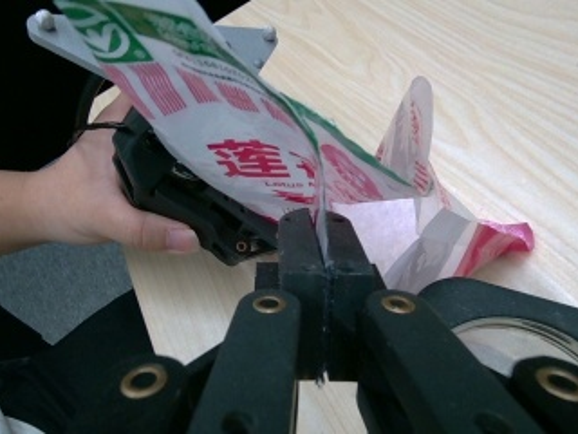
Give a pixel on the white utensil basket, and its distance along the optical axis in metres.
I don't see the white utensil basket anywhere in the frame.

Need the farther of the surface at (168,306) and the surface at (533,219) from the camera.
the surface at (168,306)

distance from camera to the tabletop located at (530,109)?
0.256 m

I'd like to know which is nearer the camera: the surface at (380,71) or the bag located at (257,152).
the bag located at (257,152)

